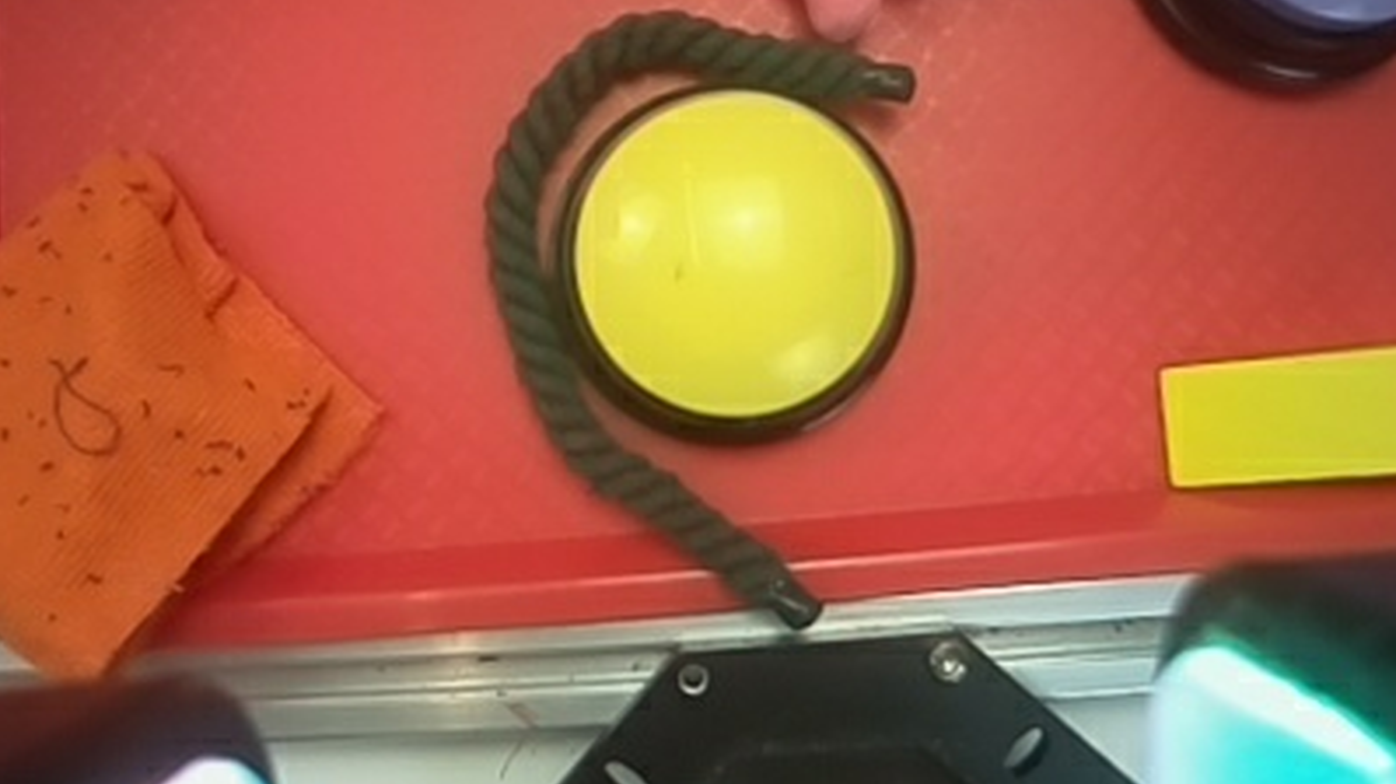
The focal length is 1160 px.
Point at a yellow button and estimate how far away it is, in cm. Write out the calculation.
Pixel: (739, 229)
Endpoints: (568, 260), (907, 260)
Apparent span = 907 − 568 = 339 px
Actual span ≈ 7.4 cm
Depth = focal length × actual span ÷ apparent span = 1160 × 7.4 ÷ 339 = 25.3 cm
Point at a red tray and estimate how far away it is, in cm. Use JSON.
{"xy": [1128, 215], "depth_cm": 29.3}
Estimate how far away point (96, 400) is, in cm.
24.5
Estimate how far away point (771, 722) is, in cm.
26.6
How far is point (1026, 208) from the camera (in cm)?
29.2
